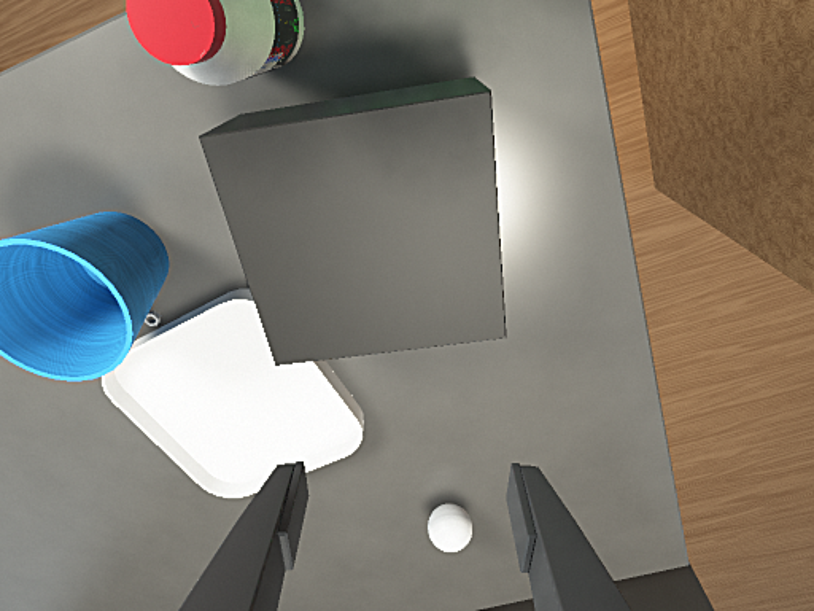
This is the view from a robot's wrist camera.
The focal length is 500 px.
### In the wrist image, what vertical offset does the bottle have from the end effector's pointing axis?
Approximately 10.2 centimetres up.

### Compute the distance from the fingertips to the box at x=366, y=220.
Roughly 15.5 centimetres.

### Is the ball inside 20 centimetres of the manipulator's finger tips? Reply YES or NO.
NO

